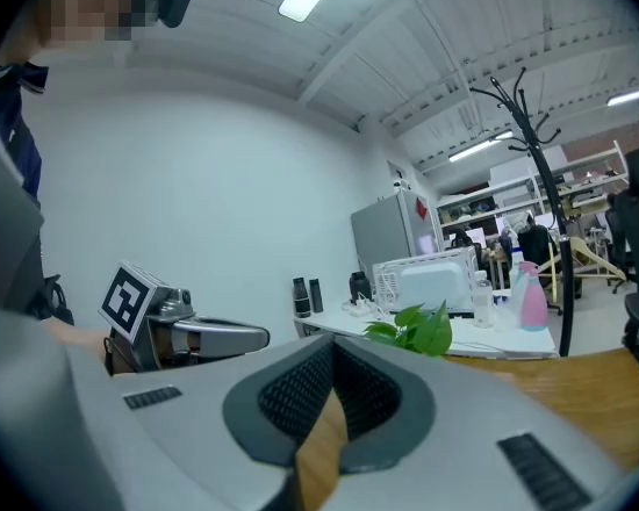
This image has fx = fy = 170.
[request] is the spot at [176, 179] closer than 160 cm to the camera
[reply] Yes.
[request] Depth ordering question: the spot at [327, 101] in front of the spot at [270, 325] relative to the camera?
[reply] No.
[request] How far off is the spot at [453, 155] from whoever took this picture? Reply in plain English.
[reply] Looking through the camera, the spot at [453, 155] is about 213 cm away.
[request] Which is closest to the camera between the spot at [256, 98] and the spot at [443, 221]? Reply in plain English.
[reply] In this photo, of the spot at [256, 98] and the spot at [443, 221], the one closer to the camera is the spot at [256, 98].
[request] please estimate depth for the spot at [473, 200]
Reply in plain English.
[reply] Relative to the camera, the spot at [473, 200] sits at a depth of 259 cm.
[request] Estimate how far the spot at [327, 101] lies from the spot at [270, 325] in the physical scene. Reply in plain English.
[reply] Taking depth into account, the spot at [270, 325] and the spot at [327, 101] are 226 cm apart.
